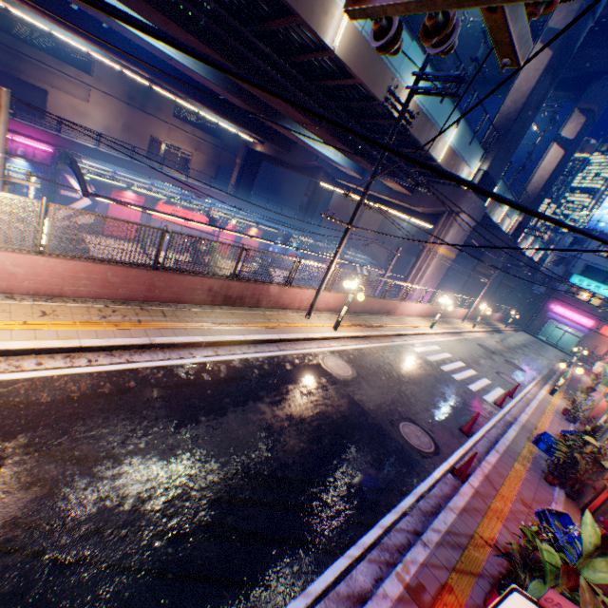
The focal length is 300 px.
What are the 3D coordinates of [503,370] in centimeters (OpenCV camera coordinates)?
(1286, 425, 1955)

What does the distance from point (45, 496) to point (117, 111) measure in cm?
5003

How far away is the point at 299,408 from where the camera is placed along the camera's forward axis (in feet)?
25.1

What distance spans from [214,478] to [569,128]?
4089 cm

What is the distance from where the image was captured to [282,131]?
71.7 ft

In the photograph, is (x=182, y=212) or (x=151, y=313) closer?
(x=151, y=313)

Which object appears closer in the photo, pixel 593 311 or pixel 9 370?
pixel 9 370

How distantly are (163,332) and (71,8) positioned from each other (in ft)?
83.9

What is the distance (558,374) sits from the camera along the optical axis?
24406 mm

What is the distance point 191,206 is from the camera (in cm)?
2081

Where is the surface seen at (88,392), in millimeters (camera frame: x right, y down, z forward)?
(-3948, 1630, 5578)

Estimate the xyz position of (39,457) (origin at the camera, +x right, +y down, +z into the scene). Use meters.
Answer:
(-3.75, 2.17, 4.31)

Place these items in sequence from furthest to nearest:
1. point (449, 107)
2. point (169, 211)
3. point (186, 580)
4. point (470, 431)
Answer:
point (169, 211) > point (449, 107) > point (470, 431) > point (186, 580)

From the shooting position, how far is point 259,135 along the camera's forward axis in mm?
31188

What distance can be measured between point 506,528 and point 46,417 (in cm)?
913

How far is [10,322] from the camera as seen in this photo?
6039mm

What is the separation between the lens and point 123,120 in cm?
4062

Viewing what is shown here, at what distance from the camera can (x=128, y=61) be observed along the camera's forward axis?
73.5 ft

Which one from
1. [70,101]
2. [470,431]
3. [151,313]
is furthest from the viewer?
[70,101]

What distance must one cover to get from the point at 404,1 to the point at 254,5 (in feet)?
43.2

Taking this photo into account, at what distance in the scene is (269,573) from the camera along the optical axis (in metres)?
4.18

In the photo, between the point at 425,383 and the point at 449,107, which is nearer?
the point at 425,383

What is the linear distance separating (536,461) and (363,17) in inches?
503
